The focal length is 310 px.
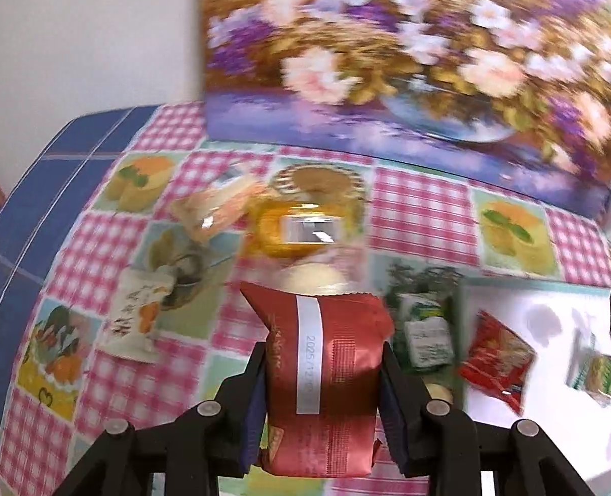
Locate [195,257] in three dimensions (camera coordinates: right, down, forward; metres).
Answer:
(-0.112, 0.008, 0.301)

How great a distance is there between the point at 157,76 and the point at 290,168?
0.34 metres

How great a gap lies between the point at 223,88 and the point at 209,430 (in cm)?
39.0

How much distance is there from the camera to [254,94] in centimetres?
35.1

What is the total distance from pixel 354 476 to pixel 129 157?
0.48 meters

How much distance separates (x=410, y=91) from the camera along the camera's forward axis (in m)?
0.31

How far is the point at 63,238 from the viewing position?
326mm

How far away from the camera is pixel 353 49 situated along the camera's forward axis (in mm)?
291

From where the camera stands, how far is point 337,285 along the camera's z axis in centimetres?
23.6

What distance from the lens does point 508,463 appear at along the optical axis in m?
0.05

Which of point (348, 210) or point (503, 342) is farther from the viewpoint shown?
point (348, 210)

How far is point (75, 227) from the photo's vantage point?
1.098ft

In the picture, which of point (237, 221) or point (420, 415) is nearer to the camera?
point (420, 415)

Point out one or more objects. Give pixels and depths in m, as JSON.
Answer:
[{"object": "red snack packet", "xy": [323, 378], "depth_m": 0.094}, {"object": "large flower painting", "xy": [421, 51], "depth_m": 0.272}, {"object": "round pale bun", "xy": [315, 274], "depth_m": 0.239}, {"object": "white packet", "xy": [135, 318], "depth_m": 0.244}, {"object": "peach packet", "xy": [215, 214], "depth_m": 0.294}, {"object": "orange packet", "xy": [295, 230], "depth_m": 0.263}]

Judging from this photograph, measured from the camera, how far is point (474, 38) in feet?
0.79

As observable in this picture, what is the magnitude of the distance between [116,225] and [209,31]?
26.6 centimetres

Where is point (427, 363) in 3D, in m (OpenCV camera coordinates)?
(0.090, 0.085, 0.205)
